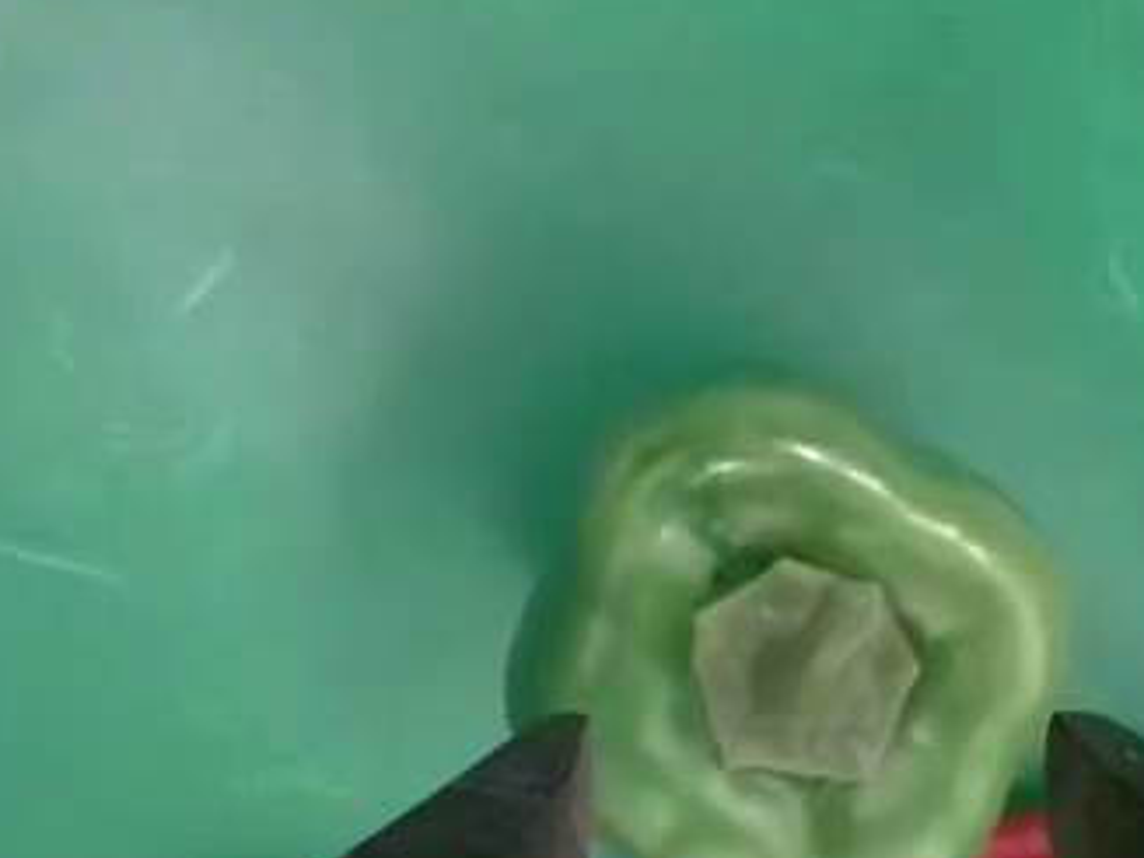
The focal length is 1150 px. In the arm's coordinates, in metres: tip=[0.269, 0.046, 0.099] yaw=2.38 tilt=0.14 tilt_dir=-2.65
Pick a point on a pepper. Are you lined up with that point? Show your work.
Pepper: pixel (809, 642)
Going straight down, the gripper lands at: (809, 663)
Offset right in the image ≈ 0.001 m
Offset up in the image ≈ 0.002 m
Image right, in the arm's axes = (cos(yaw), sin(yaw)) = (cos(2.38), sin(2.38)) = (-0.724, 0.690)
Image up, in the arm's axes = (-sin(yaw), cos(yaw)) = (-0.690, -0.724)
Move = offset right × image right + offset up × image up = 0.001 × (-0.724, 0.690) + 0.002 × (-0.690, -0.724) = (-0.002, -0.001) m
New position = tip + move = (0.269, 0.046) + (-0.002, -0.001) = (0.267, 0.045) m
Length of the move = √((-0.002)² + (-0.001)²) = 0.002 m
Lined up (within 0.02 m)? 0.002 < 0.02, so yes
